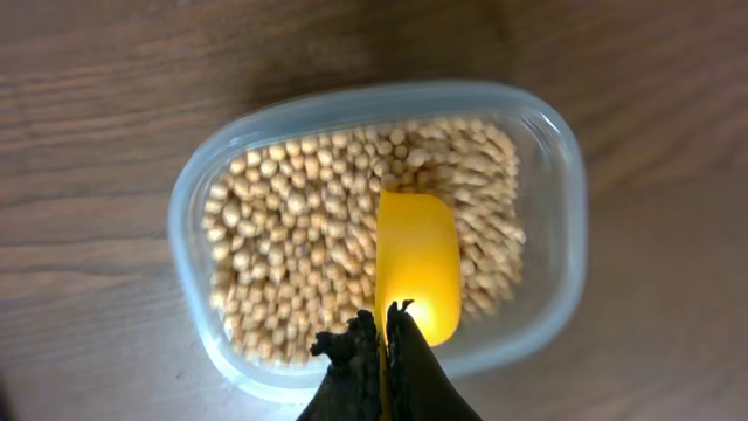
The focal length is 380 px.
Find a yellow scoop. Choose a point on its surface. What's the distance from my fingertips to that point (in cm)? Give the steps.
Where the fingertips would meet: at (369, 347), depth: about 9.5 cm
Yellow scoop: at (416, 232), depth: about 14.4 cm
Ahead = object depth - fingertip depth = 14.4 - 9.5 = 4.9 cm
Right of the fingertips: about 1.8 cm
Down from the fingertips: about -2.6 cm
Total distance = sqrt(ahead^2 + right^2 + down^2) = sqrt(4.9^2 + 1.8^2 + (-2.6)^2) = 5.8 cm
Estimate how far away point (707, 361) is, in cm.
27.8
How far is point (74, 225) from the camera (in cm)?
20.2
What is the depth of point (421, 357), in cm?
7.2
